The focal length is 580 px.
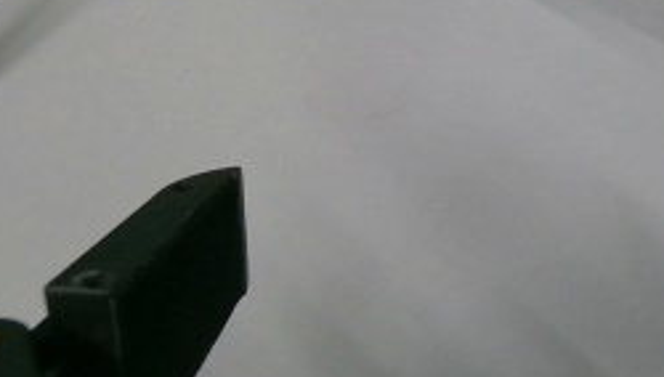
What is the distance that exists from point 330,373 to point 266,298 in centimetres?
2.5

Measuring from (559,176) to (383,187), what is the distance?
0.154 feet

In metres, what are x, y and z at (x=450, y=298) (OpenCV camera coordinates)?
(0.028, 0.026, 0.134)

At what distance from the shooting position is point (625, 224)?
13.5 centimetres

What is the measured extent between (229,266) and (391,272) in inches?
2.61

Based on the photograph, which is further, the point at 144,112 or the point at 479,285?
the point at 144,112

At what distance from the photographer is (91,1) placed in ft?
0.761

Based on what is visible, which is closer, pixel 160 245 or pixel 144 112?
pixel 160 245

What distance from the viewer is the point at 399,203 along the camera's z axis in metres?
0.151

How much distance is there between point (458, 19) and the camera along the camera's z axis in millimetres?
190

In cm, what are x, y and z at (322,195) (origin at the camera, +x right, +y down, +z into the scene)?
(-0.2, 0.2, 15.8)

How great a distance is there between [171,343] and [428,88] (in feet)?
0.406

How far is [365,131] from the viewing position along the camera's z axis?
0.552ft

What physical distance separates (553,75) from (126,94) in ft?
0.447

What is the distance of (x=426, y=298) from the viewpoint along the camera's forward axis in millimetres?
135

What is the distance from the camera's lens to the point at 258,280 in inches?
5.76

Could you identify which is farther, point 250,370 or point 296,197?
point 296,197

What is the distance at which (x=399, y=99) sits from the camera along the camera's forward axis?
0.567 feet

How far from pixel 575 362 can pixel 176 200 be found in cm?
9.0

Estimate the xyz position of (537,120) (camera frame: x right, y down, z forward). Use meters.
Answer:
(0.059, -0.019, 0.159)

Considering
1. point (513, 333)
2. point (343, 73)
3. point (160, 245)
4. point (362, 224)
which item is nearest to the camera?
point (160, 245)

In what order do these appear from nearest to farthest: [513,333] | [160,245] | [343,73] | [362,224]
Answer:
[160,245]
[513,333]
[362,224]
[343,73]

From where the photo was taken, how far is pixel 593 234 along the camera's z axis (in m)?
0.135
